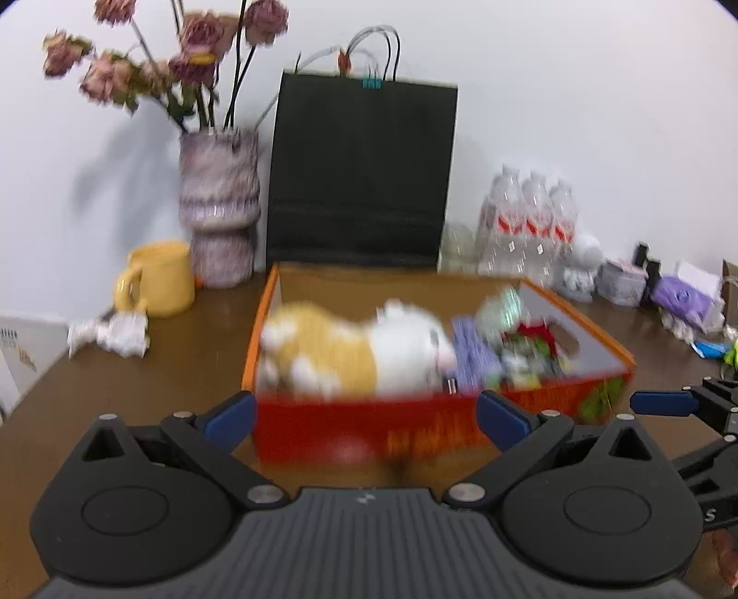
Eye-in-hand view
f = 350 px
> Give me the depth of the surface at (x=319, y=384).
Roughly 19.1 cm from the viewpoint.
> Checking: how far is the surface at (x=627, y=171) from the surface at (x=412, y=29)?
My estimate is 55.5 cm.
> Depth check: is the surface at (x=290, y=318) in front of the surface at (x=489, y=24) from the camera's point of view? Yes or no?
yes
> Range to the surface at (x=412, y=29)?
Its depth is about 44.4 cm.
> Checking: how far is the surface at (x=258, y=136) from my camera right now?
45.1 cm.
